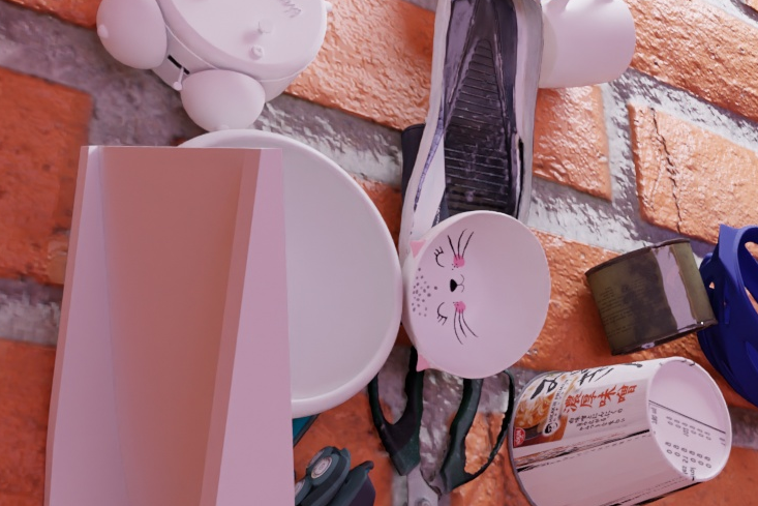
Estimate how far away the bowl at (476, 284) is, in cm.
65.6
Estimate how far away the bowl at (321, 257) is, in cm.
57.5
